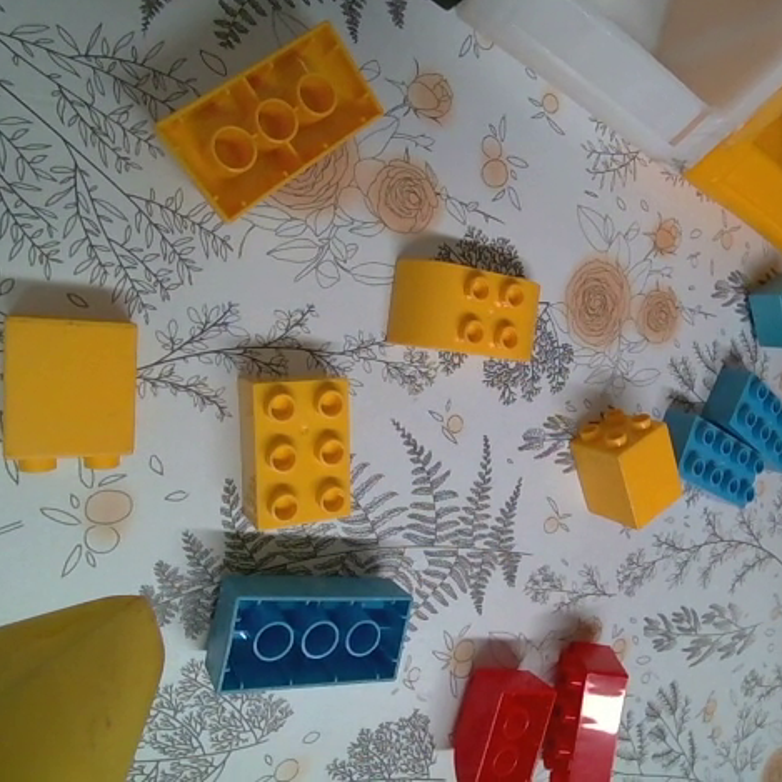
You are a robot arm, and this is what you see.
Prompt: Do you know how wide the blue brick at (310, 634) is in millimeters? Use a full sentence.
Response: To grasp the blue brick at (310, 634), the gripper must open about 35mm.

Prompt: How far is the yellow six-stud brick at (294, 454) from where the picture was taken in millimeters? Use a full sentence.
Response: The depth of the yellow six-stud brick at (294, 454) is 206mm.

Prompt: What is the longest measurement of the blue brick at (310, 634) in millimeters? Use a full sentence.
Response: The true length of the blue brick at (310, 634), not its pixel size, is 66mm.

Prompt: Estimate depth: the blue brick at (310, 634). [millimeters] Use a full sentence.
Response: The camera depth at the blue brick at (310, 634) is 220mm.

